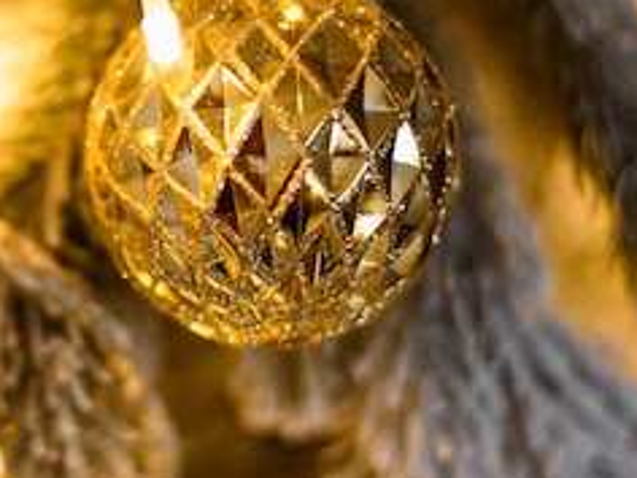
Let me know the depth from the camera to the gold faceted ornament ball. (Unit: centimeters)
Approximately 34.0 centimeters.

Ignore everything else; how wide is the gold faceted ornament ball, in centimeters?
About 5.9 centimeters, judging by the image.

